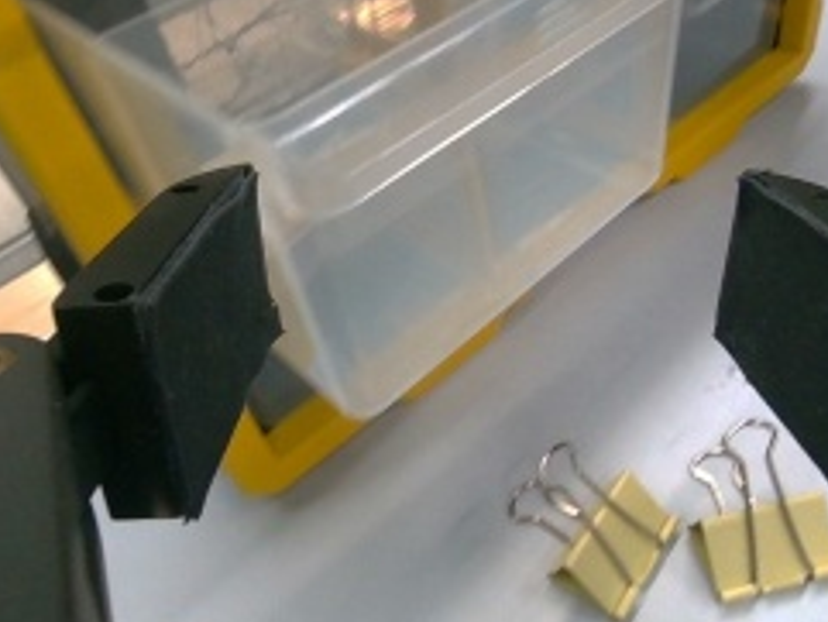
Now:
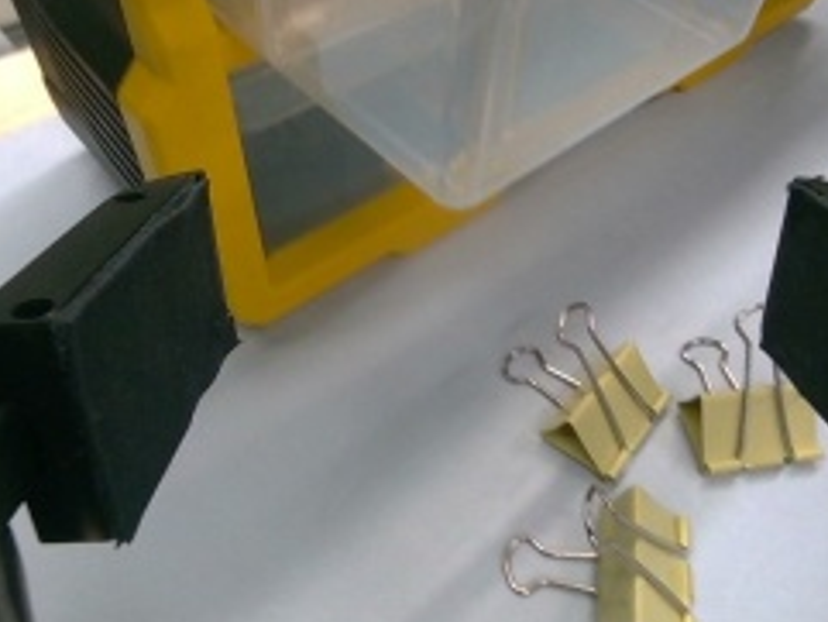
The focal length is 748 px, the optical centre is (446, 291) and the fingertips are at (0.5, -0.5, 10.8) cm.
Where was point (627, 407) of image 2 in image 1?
[630, 540]
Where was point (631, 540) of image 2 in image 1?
out of view
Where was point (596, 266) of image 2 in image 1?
[599, 384]
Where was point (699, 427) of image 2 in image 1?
[706, 554]
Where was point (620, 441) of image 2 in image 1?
[626, 577]
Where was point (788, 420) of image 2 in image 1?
[801, 536]
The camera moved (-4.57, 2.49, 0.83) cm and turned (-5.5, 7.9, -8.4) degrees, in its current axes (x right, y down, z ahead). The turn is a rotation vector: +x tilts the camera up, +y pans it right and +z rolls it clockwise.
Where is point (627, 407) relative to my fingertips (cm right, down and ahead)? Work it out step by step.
In image 1: (630, 540)
Lens distortion: small
Without the rotation = (630, 540) rotated by (5.5, -7.9, 8.4) degrees = (489, 474)
Parallax in x = 489 - 627 = -138 px
Pixels from centre = 489 - 446 = 43 px
Depth = (focal length * move right - pixels from centre * move ahead) / parallax = (748 * (-4.57) - 43 * 0.83) / (-138) = (-3418.36 - 35.69) / (-138) = -3454.05 / (-138) = 25.0 cm
Right of the camera = (x - centre x) * depth / focal length = (627 - 446) * 25.0 / 748 = 6.0 cm
Down from the camera = (y - centre y) * depth / focal length = (407 - 291) * 25.0 / 748 = 3.9 cm
Offset = (right, down, depth) - fingertips = (6.0, 3.9, 25.0) - (0.5, -0.5, 10.8) = (5.5, 4.4, 14.2) cm
Is that point where the fingertips would close? no
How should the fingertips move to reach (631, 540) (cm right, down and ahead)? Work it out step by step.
In image 1: out of view, so can't triangulate
Estimated depth ~ 21.6 cm
Right of the camera = (x - centre x) * depth / focal length = (631 - 446) * 21.6 / 748 = 5.3 cm
Down from the camera = (y - centre y) * depth / focal length = (540 - 291) * 21.6 / 748 = 7.2 cm
Offset = (right, down, depth) - fingertips = (5.3, 7.2, 21.6) - (0.5, -0.5, 10.8) = (4.8, 7.7, 10.8) cm
Is that point where the fingertips would close? no
